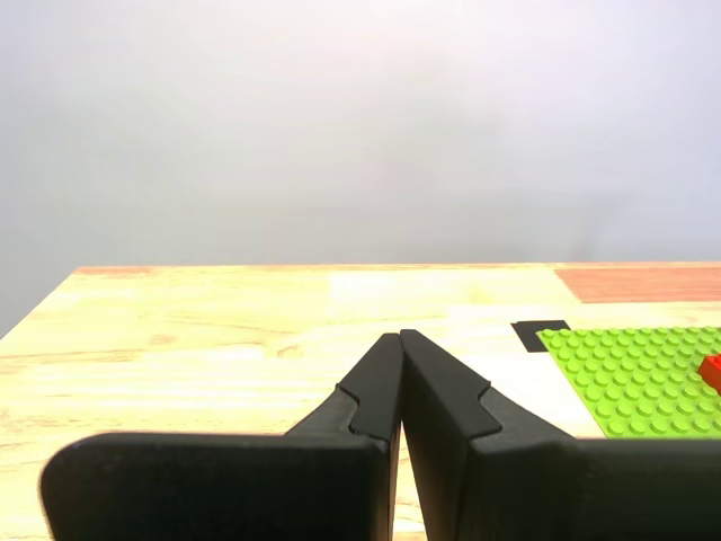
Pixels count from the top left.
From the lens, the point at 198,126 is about 94.3 cm away.
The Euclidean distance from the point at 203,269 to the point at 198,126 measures 55.0 cm.
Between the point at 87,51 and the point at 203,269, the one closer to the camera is the point at 203,269.
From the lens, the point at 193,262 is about 109.1 cm away.
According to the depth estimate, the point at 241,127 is 94.9 cm from the camera.
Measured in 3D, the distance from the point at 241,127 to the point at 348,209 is 29.7 cm.
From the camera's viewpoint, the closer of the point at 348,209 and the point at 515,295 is the point at 515,295.
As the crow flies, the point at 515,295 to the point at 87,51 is 92.3 cm.
